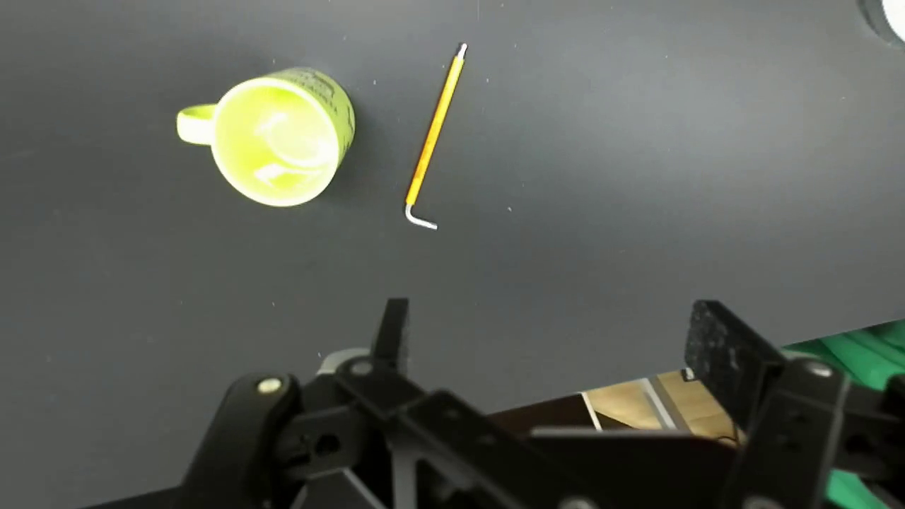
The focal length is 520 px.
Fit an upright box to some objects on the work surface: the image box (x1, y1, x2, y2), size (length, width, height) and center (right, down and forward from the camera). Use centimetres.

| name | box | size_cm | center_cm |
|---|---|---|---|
| yellow mug | [177, 68, 355, 206] | [11.1, 8.6, 10.1] | [-13.0, -9.3, 40.0] |

